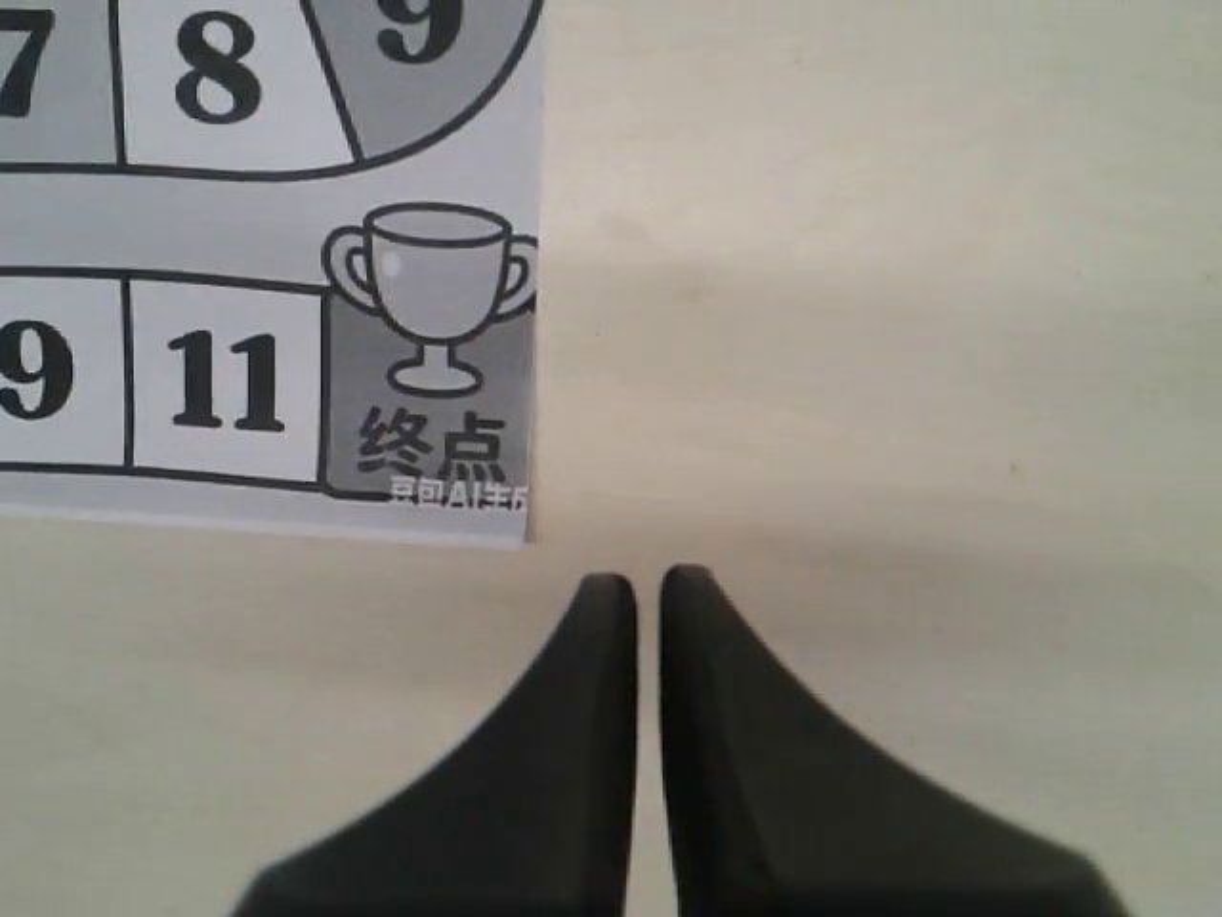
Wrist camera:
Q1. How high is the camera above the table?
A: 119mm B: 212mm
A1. B

